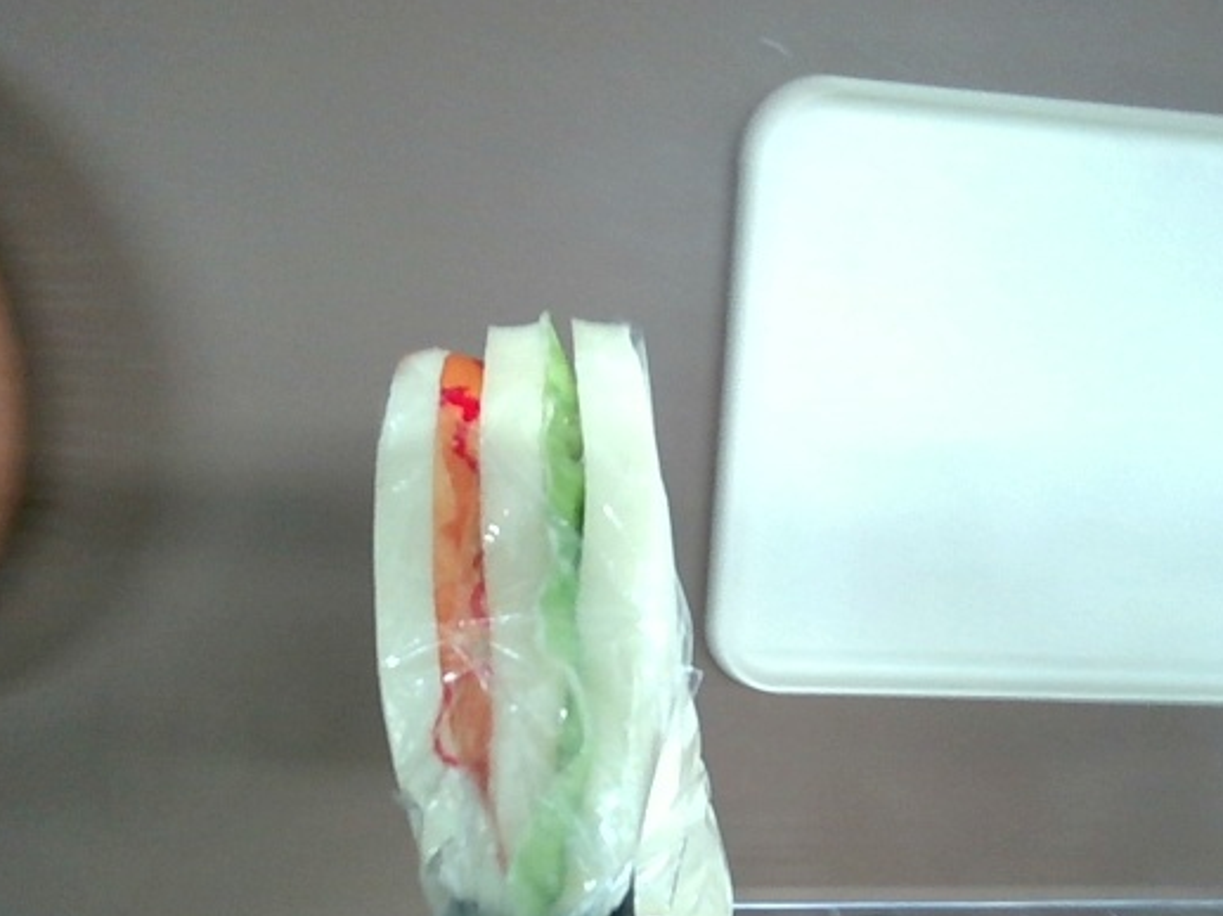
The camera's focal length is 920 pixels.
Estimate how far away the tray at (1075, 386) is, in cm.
42.3
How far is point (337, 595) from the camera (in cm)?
41.8
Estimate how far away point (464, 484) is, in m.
0.134
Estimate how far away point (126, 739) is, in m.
0.427
